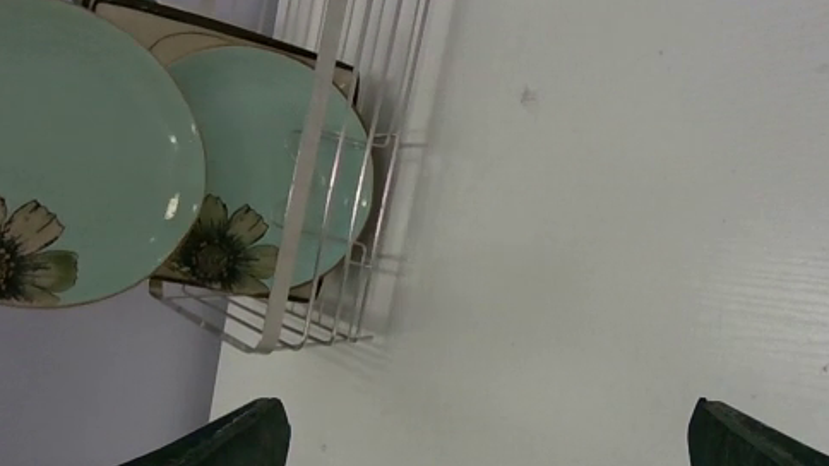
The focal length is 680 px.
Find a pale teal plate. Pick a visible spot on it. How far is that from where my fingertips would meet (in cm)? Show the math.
Where the fingertips would meet: at (483, 412), depth ≈ 14.9 cm
Pale teal plate: at (72, 153), depth ≈ 44.1 cm
Ahead = object depth − fingertip depth = 44.1 − 14.9 = 29.2 cm
Right of the fingertips ≈ -27.1 cm
Down from the fingertips ≈ -13.0 cm
Straight-line distance = √(ahead² + right² + down²) = √(29.2² + (-27.1)² + (-13.0)²) = 41.9 cm
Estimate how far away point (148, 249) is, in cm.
46.5
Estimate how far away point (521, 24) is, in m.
0.48
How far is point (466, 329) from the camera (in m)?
0.48
